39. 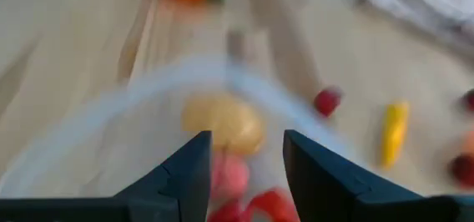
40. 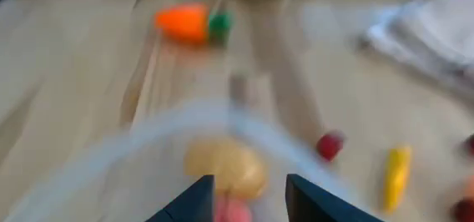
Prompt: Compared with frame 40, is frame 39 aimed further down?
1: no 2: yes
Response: 2

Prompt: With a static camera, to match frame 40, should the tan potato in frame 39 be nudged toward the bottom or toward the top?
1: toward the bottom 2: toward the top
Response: 1

